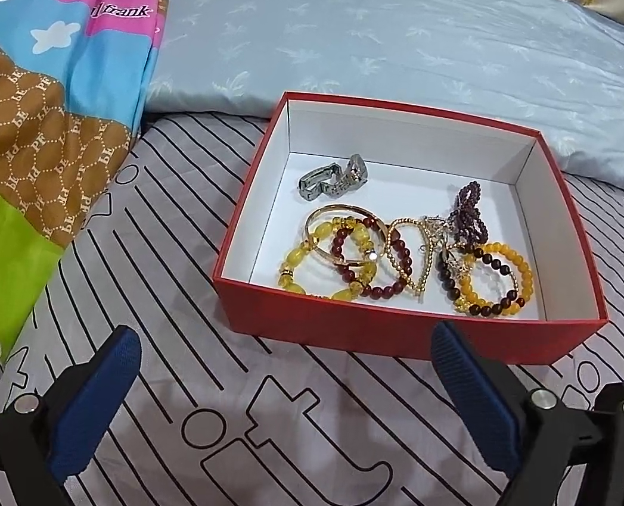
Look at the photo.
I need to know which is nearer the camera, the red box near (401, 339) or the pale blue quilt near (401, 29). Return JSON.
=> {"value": "red box"}
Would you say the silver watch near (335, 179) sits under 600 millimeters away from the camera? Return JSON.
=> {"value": true}
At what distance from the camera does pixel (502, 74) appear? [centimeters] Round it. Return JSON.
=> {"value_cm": 38}
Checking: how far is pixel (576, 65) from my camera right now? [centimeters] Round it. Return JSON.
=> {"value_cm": 45}
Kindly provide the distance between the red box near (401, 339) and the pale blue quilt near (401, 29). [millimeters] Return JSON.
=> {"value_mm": 444}
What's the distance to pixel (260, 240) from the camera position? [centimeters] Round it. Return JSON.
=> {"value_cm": 27}
